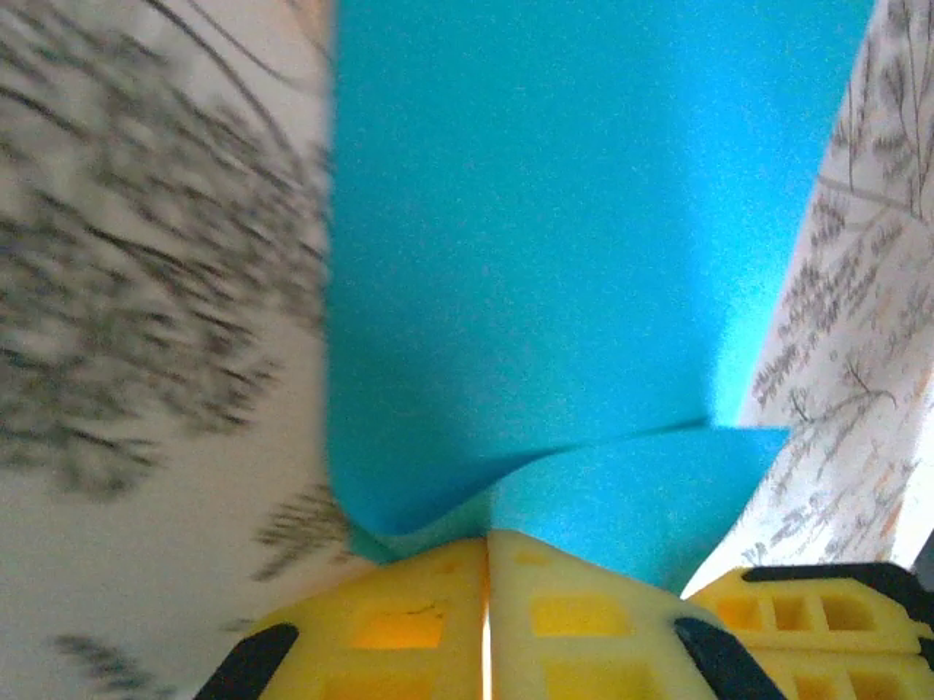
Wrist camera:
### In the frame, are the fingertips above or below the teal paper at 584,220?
In the frame, the fingertips are below the teal paper at 584,220.

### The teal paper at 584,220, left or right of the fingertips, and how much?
0.014 m to the right, more or less.

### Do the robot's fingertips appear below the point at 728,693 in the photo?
No.

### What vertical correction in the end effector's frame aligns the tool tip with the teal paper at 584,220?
It's 0.053 m up.

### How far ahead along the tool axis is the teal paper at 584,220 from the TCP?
0.011 m from the fingertips.

